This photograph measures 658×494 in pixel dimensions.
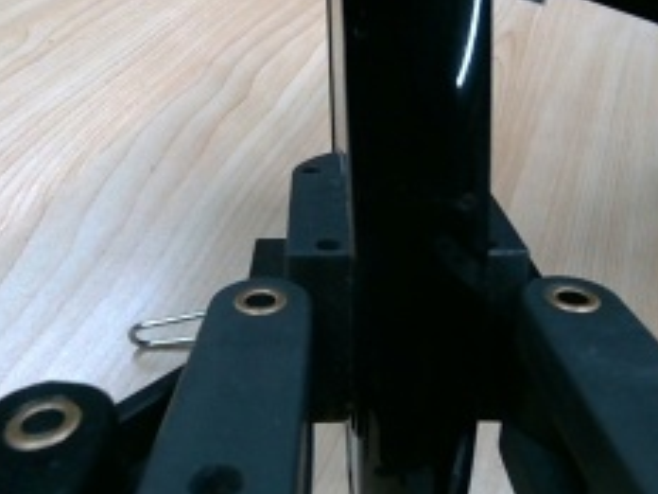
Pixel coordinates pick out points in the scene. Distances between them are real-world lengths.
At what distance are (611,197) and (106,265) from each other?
0.797 feet

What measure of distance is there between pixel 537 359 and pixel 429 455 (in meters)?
0.020

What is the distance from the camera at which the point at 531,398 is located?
7.7cm

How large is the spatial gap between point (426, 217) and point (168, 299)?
177 millimetres

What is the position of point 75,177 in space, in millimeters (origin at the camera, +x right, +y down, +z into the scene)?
(-109, -30, 264)

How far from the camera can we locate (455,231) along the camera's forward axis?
2.81 inches

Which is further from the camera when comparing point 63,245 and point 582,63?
point 582,63

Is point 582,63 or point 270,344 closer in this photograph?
point 270,344

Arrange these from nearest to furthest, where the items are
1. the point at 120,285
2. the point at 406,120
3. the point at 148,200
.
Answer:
the point at 406,120
the point at 120,285
the point at 148,200

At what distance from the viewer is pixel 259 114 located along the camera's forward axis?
313 mm

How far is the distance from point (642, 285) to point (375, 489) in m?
0.231

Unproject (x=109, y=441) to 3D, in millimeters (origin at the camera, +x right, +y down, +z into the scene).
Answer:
(-22, 19, 61)

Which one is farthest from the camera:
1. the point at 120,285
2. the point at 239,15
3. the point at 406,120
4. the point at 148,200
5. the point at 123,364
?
the point at 239,15

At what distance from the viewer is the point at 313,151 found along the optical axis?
0.986ft

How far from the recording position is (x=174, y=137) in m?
0.292

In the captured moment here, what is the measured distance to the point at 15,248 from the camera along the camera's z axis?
23.6cm

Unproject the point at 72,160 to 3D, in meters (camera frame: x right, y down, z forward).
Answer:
(-0.113, -0.038, 0.271)

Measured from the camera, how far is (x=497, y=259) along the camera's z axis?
0.086 meters

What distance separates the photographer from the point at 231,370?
67 mm

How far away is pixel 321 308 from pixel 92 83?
0.267 meters

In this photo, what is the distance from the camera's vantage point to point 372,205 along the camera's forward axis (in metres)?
0.071

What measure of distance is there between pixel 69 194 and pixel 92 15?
0.148 metres

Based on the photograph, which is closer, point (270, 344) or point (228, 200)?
point (270, 344)
